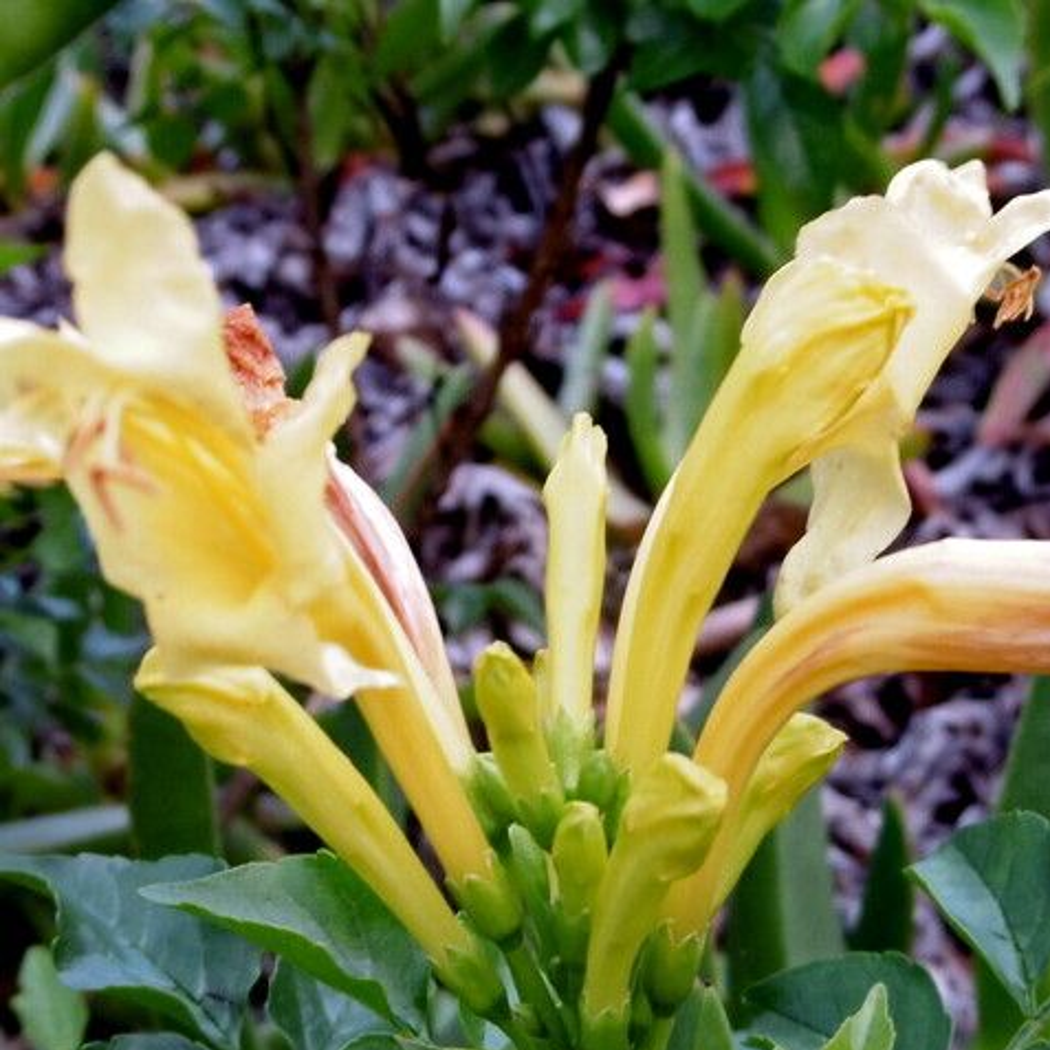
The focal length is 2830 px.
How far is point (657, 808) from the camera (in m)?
0.198
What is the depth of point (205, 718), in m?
0.205
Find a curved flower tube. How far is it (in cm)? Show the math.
Pixel: (817, 412)
Edges: (606, 742), (980, 166)
Apparent span = √((980 - 606)² + (742 - 166)²) = 687 px
Physical span ≈ 5.3 cm
Distance = focal length · physical span / apparent span = 2830 · 5.3 / 687 = 21.8 cm
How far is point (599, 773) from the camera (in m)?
0.212
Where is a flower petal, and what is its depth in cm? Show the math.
Pixel: (146, 289)
Edges: (84, 168), (234, 432)
Apparent span = √((234 - 84)² + (432 - 168)²) = 304 px
Physical span ≈ 2.0 cm
Distance = focal length · physical span / apparent span = 2830 · 2.0 / 304 = 18.6 cm
